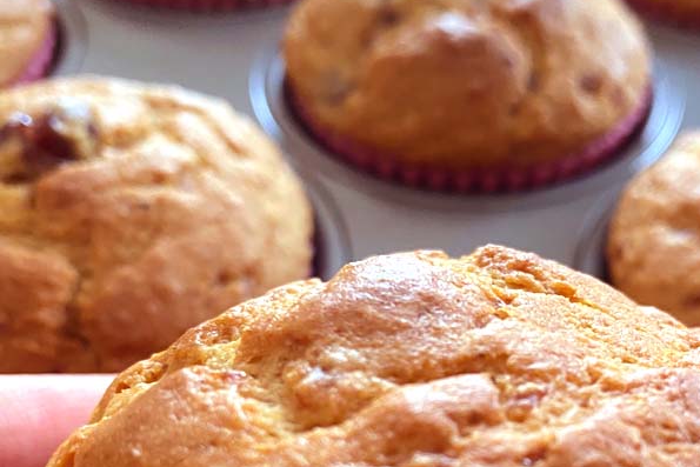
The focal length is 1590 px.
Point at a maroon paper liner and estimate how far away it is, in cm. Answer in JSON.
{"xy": [473, 173], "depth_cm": 28.6}
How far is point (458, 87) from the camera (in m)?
0.280
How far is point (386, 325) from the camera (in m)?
0.147
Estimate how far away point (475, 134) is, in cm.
28.2
